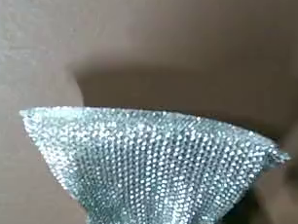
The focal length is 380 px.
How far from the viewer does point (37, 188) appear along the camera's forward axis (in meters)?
0.186

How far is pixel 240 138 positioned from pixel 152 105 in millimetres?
37

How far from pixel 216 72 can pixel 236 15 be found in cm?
2.2

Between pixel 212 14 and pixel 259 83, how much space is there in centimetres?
3.2

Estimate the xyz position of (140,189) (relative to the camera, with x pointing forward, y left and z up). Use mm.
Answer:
(146, 3, -30)

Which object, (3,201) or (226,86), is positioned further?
(3,201)

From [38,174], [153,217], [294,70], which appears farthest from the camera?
[38,174]

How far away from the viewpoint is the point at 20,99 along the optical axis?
156mm

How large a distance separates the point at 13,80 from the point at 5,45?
15 millimetres

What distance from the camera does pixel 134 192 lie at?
14.8cm

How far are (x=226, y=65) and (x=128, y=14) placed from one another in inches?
1.52

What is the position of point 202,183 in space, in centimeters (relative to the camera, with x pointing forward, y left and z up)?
(14.0, -2.0, -2.7)

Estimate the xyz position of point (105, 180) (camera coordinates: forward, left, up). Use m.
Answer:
(0.146, 0.016, -0.026)

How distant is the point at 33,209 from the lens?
197 millimetres

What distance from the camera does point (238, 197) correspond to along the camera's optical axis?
0.146 metres

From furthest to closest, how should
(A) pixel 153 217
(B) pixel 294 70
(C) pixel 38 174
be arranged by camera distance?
1. (C) pixel 38 174
2. (A) pixel 153 217
3. (B) pixel 294 70

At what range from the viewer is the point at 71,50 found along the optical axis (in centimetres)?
13.9

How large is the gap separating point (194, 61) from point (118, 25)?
29mm

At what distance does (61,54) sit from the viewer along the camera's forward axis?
5.56 inches

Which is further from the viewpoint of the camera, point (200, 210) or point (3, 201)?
point (3, 201)

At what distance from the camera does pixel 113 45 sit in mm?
136

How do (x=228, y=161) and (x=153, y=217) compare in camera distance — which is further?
(x=153, y=217)

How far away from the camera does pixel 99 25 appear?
0.132 m
